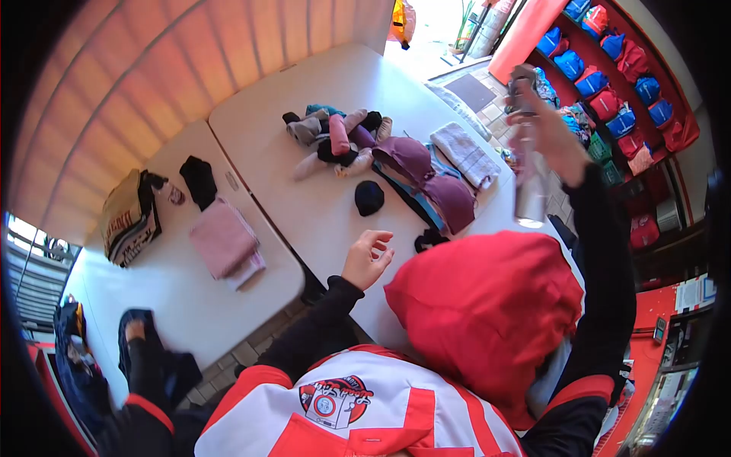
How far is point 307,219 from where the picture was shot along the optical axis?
0.588 metres

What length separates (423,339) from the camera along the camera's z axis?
11.22 inches

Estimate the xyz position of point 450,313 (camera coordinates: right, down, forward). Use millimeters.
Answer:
(107, 111, 272)

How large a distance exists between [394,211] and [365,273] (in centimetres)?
29.2

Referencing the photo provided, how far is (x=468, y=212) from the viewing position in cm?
60.3

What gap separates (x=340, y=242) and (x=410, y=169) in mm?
256

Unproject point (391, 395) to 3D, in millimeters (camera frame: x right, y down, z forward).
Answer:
(25, 176, 196)

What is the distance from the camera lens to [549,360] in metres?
0.303

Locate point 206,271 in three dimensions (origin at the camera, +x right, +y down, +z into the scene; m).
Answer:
(-0.397, 0.112, 0.471)

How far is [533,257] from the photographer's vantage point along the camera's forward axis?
0.269m

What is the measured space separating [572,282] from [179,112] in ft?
3.794

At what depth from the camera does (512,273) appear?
0.266 m

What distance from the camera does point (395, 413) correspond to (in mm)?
176

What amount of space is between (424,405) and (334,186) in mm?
537

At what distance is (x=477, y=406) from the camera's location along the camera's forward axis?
0.184 meters

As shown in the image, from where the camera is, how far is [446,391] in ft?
0.673
